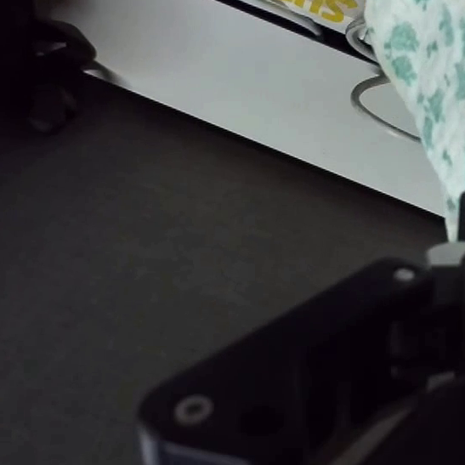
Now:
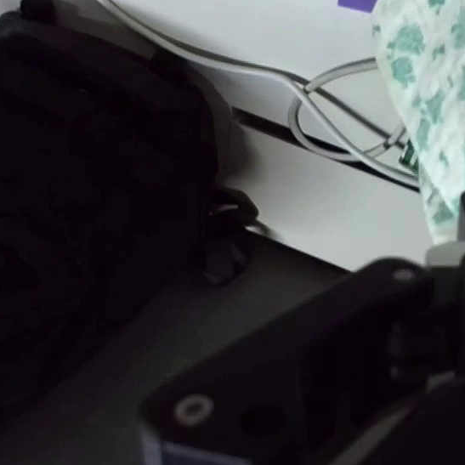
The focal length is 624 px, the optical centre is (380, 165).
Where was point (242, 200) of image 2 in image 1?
[74, 36]
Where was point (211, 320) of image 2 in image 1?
[33, 171]
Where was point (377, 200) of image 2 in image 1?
[233, 34]
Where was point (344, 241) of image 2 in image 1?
[196, 85]
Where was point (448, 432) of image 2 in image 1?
on the gripper
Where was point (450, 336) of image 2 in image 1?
on the gripper
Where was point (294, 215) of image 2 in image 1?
[137, 55]
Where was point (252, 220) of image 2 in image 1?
[89, 62]
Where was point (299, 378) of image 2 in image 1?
on the gripper
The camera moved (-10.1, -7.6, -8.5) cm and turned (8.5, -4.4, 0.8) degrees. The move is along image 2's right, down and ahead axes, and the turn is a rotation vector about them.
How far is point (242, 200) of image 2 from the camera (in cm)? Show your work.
Match in image 1: (74, 36)
Lens distortion: small
With the camera's turn undone = (74, 36) rotated by (-8.5, 4.4, -0.8) degrees = (135, 137)
Shift in x = 135 − 242 = -107 px
Pixels from centre = 135 − 380 = -245 px
Depth = (focal length × move right − pixels from centre × move ahead) / shift = (624 × (-10.1) − (-245) × (-8.5)) / (-107) = (-6302.4 − 2082.5) / (-107) = -8384.9 / (-107) = 78.4 cm
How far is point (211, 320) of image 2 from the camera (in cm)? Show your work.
Match in image 1: (33, 171)
Lens distortion: small
With the camera's turn undone = (33, 171) rotated by (-8.5, 4.4, -0.8) degrees = (90, 267)
Shift in x = 90 − 211 = -121 px
Pixels from centre = 90 − 380 = -290 px
Depth = (focal length × move right − pixels from centre × move ahead) / shift = (624 × (-10.1) − (-290) × (-8.5)) / (-121) = (-6302.4 − 2465) / (-121) = -8767.4 / (-121) = 72.5 cm
